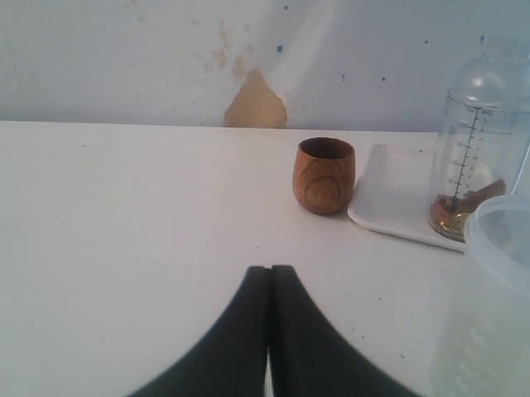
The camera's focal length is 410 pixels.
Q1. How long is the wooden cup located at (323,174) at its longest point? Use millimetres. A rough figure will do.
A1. Around 87 mm long.

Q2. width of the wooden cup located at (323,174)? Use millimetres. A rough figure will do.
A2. I'd put it at 61 mm.

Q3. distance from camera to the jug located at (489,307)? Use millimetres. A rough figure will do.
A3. The depth is 208 mm.

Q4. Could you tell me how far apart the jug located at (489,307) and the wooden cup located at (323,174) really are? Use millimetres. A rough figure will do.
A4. Somewhere around 207 mm.

